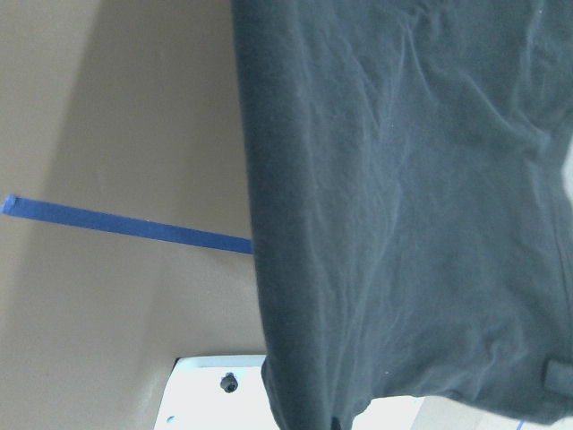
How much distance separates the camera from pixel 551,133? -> 35 centimeters.
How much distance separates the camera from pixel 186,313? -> 26 centimeters.
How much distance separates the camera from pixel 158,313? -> 25 centimeters.
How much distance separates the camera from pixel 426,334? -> 30 centimeters.
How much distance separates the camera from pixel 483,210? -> 33 centimeters.
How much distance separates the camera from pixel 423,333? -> 30 centimeters.
